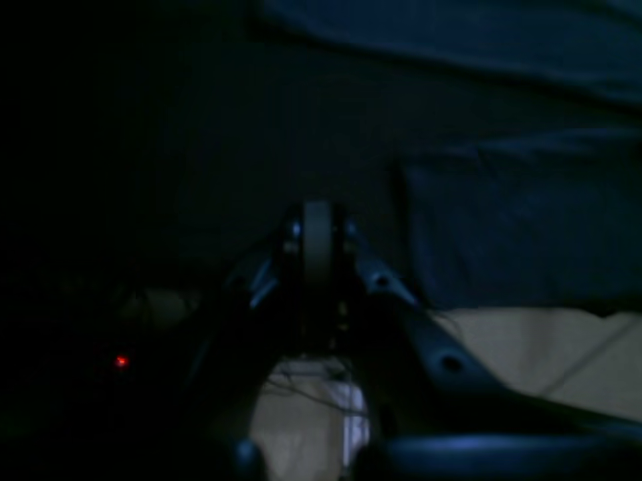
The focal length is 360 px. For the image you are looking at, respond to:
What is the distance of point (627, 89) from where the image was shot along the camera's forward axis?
268mm

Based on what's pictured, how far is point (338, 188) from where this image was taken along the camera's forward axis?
8.52 inches

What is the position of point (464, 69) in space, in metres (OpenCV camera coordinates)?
(0.098, -0.117, 0.251)

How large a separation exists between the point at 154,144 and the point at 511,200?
0.730 feet

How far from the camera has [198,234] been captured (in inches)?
7.94

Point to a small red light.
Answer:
(122, 362)

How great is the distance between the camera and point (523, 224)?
23.3cm

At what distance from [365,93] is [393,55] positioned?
0.121 feet

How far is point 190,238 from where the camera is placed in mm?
201

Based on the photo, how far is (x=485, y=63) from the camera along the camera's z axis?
0.838 ft

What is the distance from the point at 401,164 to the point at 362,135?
1.21 inches

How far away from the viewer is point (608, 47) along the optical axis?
0.28m

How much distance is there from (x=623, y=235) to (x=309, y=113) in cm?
22.2

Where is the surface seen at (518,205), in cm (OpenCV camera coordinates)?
(12.6, -2.2, 23.5)

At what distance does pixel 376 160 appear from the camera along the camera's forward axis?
0.23 meters
